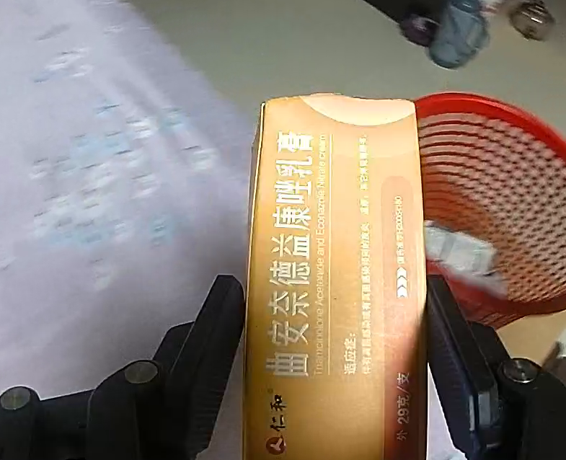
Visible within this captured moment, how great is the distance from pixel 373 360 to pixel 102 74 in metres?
0.390

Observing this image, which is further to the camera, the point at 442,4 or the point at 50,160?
the point at 442,4

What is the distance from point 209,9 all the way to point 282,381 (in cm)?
204.8

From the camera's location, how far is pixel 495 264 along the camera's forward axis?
1.350ft

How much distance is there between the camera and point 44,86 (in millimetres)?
376

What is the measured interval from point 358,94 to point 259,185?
1540 millimetres

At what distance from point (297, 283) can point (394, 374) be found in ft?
0.106

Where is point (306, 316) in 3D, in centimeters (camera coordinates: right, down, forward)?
(0.5, 2.1, 10.4)

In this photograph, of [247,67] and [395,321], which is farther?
[247,67]

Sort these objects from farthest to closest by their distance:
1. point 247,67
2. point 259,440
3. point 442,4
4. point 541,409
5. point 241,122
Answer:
point 442,4 > point 247,67 > point 241,122 > point 259,440 > point 541,409

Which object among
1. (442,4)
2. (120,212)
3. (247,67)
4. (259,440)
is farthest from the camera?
(442,4)

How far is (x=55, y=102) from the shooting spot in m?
0.365

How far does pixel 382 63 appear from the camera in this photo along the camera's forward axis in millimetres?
1676

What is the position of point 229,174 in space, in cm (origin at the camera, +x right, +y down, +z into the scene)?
(-3.9, -4.0, 32.1)

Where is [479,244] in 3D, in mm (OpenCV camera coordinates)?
(194, 18, 412)

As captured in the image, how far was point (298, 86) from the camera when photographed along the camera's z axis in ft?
5.106

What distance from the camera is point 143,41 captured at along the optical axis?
41.6 centimetres

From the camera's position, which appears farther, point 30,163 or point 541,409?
point 30,163

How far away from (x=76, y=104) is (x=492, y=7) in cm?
235.6

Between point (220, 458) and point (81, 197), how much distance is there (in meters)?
0.207

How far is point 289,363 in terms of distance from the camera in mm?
100

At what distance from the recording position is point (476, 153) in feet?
1.283

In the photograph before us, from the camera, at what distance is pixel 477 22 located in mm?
1475
